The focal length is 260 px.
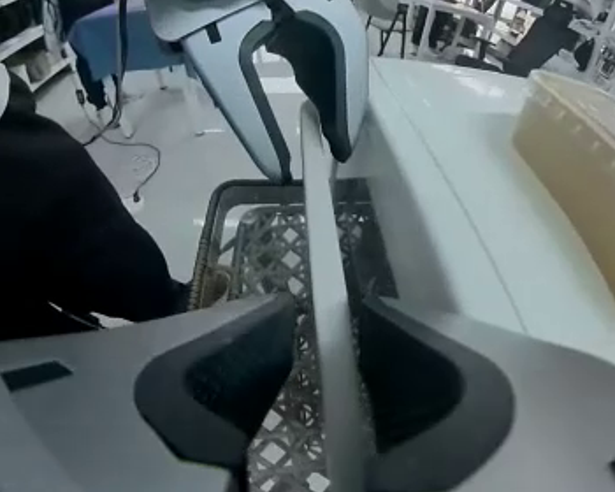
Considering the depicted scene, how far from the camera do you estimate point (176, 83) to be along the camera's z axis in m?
1.959

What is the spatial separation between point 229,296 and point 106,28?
1588 millimetres

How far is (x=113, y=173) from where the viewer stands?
1386 millimetres

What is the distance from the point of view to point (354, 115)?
5.58 inches

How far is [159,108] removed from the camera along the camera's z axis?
1747 millimetres

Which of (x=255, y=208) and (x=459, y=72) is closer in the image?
(x=459, y=72)

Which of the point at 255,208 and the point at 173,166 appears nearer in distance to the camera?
the point at 255,208

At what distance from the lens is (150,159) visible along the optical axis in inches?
57.08

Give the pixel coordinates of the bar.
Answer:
[331, 304]

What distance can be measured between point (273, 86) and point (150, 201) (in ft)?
5.055

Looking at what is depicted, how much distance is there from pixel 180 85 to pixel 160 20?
2.475m

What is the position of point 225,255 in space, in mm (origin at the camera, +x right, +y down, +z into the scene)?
(-135, 19, 446)

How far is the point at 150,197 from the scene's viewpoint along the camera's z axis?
1296 millimetres

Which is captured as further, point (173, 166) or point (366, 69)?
point (173, 166)

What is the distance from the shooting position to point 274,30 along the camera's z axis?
0.138 m

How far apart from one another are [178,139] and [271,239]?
4.960 ft

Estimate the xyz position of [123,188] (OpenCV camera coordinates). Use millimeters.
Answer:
(-1022, -263, 1325)

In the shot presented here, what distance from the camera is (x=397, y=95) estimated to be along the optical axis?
16.3cm
